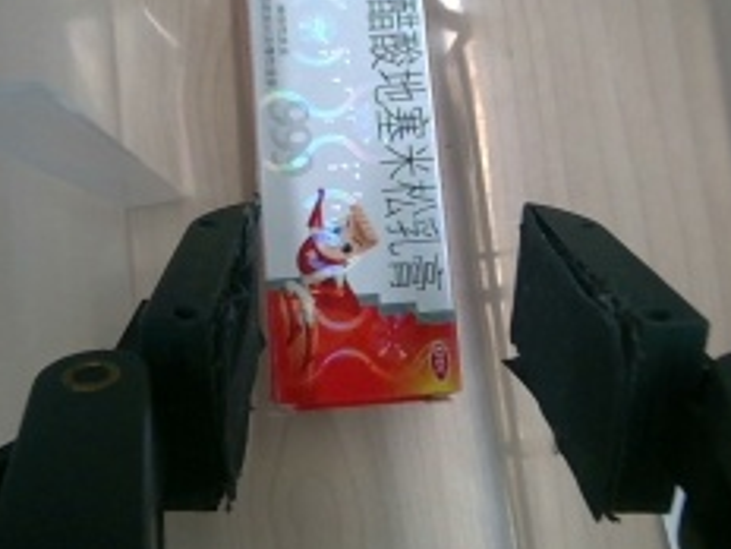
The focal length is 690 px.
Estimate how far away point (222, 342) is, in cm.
7.7
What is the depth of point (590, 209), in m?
0.176
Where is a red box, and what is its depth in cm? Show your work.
Pixel: (348, 121)
Edge pixels: (257, 125), (433, 111)
Span in pixels = sqrt((433 - 257)^2 + (125 - 111)^2) = 177 px
Physical span ≈ 3.8 cm
Depth = focal length * physical span / span in pixels = 690 * 3.8 / 177 = 14.8 cm
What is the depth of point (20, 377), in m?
0.171
